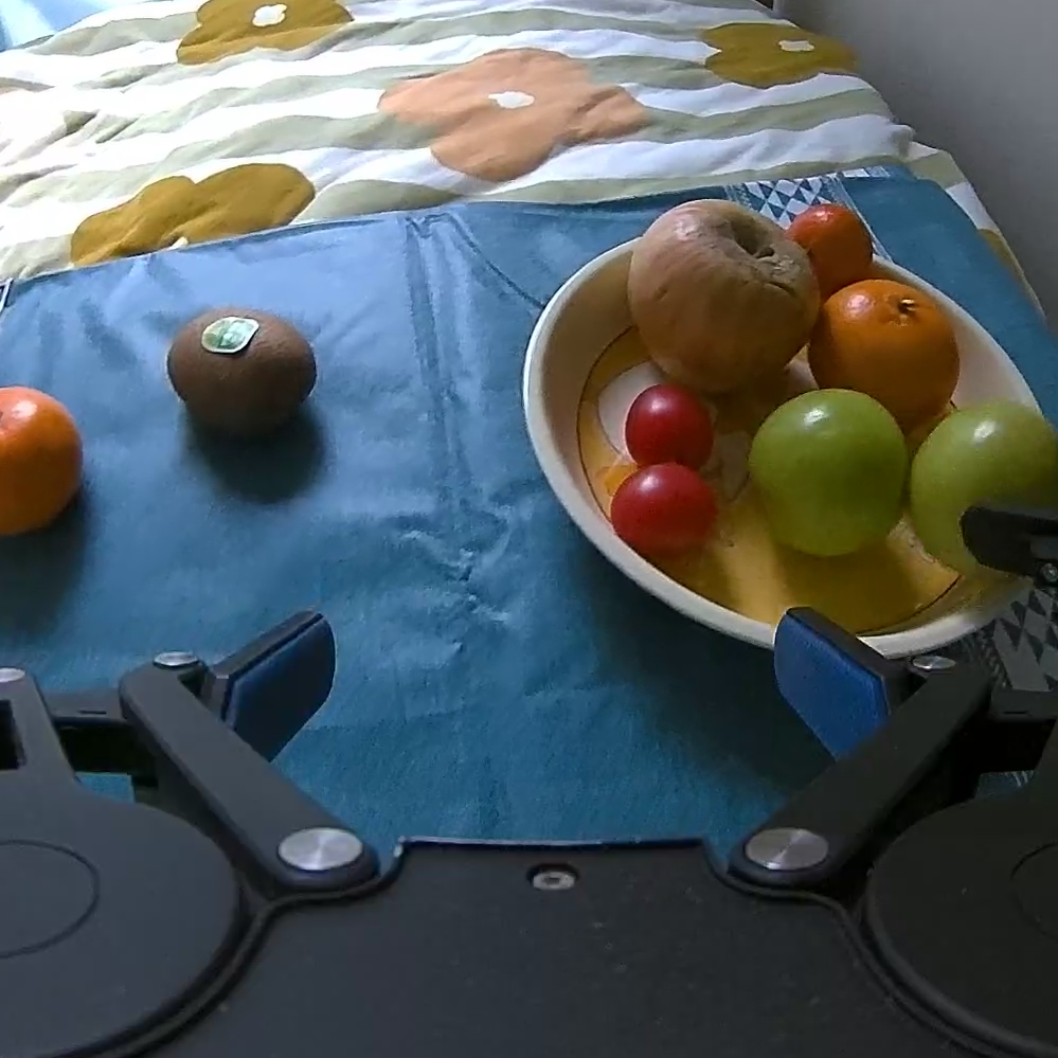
<question>If I drag the kiwi straight away from the brown apple, which way does it move in the image, right or left?</question>
<answer>Left.</answer>
<question>In image pixels, stepping by dx = x of the kiwi minus x of the brown apple moves you which way, right or left?</question>
<answer>Left.</answer>
